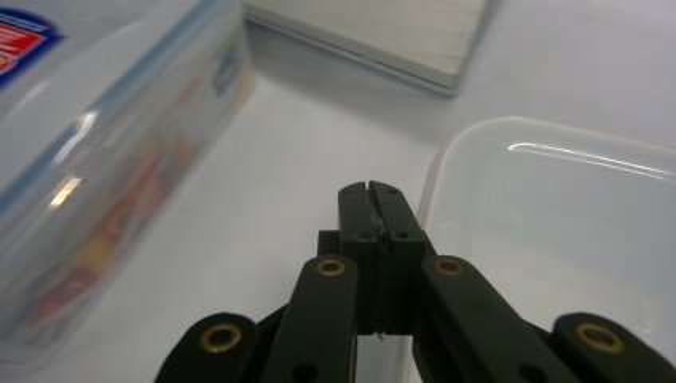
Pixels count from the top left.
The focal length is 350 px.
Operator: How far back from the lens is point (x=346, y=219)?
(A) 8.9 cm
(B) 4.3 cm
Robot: (A)
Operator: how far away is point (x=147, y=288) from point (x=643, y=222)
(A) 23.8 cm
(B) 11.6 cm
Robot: (A)
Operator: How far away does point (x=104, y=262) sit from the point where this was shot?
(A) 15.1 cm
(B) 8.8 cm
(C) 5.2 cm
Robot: (A)
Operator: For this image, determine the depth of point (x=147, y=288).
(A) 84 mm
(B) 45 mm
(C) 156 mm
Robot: (C)
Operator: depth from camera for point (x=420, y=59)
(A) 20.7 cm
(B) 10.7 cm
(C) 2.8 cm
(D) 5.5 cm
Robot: (A)
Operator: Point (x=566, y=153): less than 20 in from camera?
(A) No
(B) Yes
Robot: (B)
